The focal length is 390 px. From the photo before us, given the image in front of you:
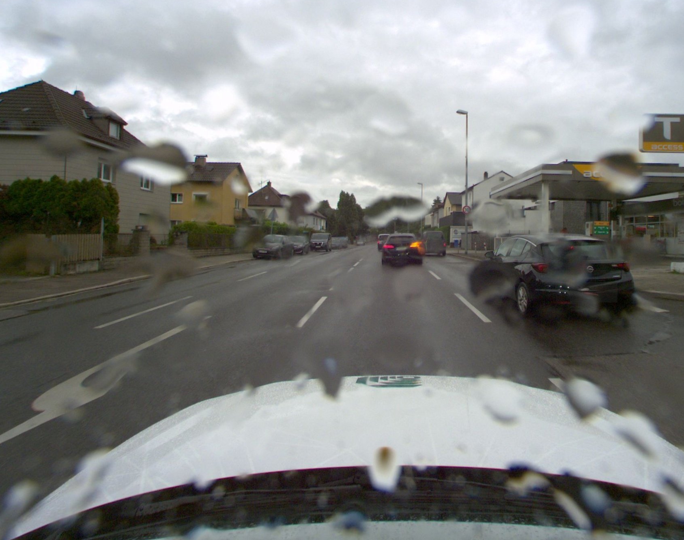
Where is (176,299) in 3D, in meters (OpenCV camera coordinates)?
(-3.75, 0.62, 9.66)

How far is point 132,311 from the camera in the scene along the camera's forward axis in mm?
8085

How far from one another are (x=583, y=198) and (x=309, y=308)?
30459 mm

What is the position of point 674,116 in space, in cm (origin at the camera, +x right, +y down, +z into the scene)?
(1066, -483, 1112)

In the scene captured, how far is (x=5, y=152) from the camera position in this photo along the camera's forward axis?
2098cm

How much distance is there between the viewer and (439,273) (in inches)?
548

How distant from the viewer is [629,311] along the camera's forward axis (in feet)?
18.8

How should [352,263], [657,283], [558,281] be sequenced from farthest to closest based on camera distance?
[352,263] > [657,283] > [558,281]

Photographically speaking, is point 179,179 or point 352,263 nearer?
point 352,263

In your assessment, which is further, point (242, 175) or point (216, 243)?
point (242, 175)

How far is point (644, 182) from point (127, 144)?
106 ft

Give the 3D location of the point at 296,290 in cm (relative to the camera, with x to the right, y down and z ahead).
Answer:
(-115, 49, 1077)

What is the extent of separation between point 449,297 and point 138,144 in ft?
90.5

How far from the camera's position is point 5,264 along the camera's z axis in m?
15.4

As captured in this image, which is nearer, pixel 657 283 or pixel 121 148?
pixel 657 283

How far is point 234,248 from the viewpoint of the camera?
2725cm

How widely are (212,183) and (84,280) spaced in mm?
30589

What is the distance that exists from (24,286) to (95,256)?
12.3ft

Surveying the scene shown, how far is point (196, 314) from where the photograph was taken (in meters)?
7.73

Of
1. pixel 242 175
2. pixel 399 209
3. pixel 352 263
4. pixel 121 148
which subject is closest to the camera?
pixel 399 209

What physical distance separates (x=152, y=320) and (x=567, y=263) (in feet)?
23.0

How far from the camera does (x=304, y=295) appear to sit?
380 inches

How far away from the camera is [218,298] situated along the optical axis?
963 centimetres
